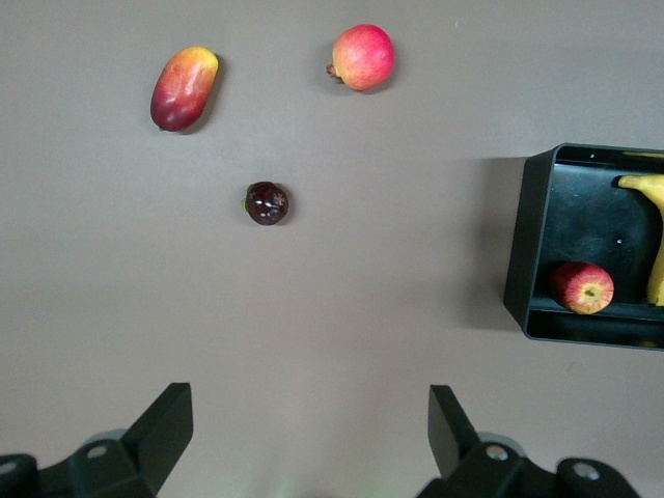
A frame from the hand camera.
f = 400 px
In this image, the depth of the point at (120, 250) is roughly 62.0cm.
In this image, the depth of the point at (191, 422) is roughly 15.2cm.
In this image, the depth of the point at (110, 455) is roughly 10.3cm.
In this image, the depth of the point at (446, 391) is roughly 14.0cm.
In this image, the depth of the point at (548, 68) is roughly 54.1cm.
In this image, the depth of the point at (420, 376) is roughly 62.9cm.
